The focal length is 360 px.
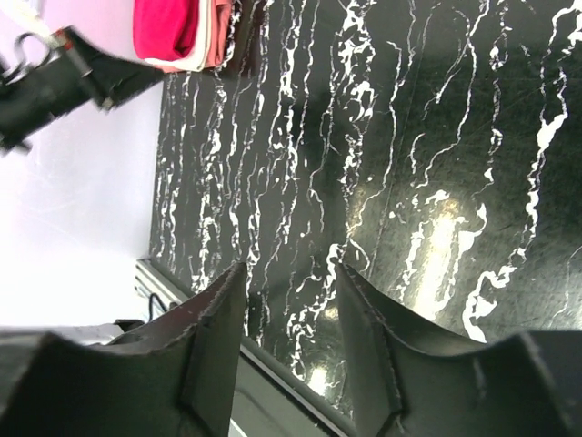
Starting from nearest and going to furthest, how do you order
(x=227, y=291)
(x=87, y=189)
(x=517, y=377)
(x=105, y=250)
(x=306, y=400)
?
(x=517, y=377), (x=227, y=291), (x=306, y=400), (x=87, y=189), (x=105, y=250)

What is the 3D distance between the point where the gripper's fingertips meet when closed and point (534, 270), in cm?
24.4

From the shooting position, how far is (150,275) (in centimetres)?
83.7

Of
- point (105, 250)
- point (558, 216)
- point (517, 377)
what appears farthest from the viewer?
point (105, 250)

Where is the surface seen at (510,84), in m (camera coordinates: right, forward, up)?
(0.182, 0.296, 0.116)

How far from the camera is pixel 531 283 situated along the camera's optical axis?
0.291m

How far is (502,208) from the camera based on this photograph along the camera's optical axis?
1.000 ft

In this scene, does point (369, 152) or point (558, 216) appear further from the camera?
point (369, 152)

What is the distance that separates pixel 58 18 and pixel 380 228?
70.3cm

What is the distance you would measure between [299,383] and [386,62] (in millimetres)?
422

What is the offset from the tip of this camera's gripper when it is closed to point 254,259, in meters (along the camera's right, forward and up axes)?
(-0.061, 0.404, -0.039)

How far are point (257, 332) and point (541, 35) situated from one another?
49.2 centimetres

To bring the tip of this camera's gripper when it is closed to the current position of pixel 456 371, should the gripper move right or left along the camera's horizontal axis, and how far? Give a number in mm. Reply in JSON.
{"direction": "right", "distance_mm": 23}

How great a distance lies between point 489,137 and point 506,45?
0.076m

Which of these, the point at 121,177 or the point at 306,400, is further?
the point at 121,177

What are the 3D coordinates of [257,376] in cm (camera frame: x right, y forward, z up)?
(-5.8, 55.6, -24.1)

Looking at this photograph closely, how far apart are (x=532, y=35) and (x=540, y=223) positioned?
15.2 centimetres

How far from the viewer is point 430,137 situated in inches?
13.68

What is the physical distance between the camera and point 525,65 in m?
0.288

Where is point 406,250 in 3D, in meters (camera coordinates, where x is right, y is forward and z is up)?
(0.116, 0.371, -0.030)

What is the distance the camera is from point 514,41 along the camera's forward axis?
0.294 meters

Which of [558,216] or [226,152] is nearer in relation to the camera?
[558,216]

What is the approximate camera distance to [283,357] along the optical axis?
514 mm

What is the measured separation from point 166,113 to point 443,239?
62.8 cm

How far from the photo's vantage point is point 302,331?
484mm

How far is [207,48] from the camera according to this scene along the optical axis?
0.573 metres

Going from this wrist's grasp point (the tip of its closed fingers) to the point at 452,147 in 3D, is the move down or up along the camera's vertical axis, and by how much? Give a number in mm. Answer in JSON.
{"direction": "up", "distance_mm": 89}
